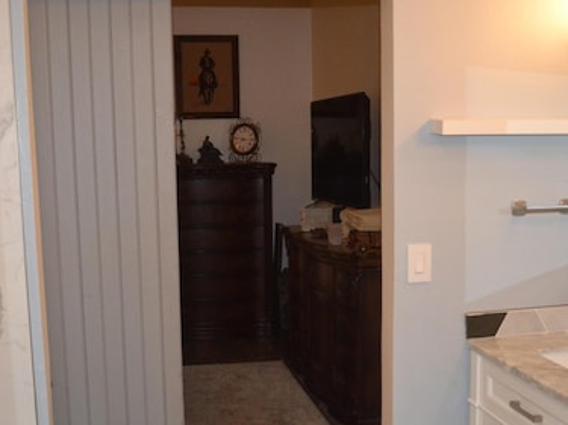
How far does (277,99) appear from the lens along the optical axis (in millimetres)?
6507

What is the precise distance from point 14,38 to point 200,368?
3.46 m

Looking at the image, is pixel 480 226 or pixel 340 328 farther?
pixel 340 328

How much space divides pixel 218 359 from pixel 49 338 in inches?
124

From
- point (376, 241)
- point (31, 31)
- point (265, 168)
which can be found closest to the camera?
point (31, 31)

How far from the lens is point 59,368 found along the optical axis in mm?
2506

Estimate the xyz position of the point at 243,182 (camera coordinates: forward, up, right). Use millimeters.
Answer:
(5959, 226, -309)

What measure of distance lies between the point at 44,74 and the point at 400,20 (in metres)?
1.11

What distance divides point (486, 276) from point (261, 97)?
13.4 feet

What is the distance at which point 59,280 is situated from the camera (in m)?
2.47

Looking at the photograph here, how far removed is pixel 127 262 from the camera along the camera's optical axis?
99.2 inches

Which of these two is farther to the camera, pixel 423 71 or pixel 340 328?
pixel 340 328

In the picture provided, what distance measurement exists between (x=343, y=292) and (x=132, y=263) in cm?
181

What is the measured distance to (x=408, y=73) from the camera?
99.4 inches

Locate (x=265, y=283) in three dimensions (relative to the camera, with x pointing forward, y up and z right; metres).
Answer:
(6.11, -0.55, -0.14)

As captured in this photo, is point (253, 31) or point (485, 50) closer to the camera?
point (485, 50)

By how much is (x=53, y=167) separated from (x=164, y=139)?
0.35m

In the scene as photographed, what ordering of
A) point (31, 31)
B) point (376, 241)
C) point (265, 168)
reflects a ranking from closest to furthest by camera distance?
point (31, 31) < point (376, 241) < point (265, 168)

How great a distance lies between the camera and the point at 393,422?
2.64m

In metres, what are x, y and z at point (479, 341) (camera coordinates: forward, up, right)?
(2.62, -0.43, 0.65)

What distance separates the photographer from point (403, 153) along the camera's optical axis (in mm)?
2549

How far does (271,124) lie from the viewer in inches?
256

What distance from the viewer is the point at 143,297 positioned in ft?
8.33
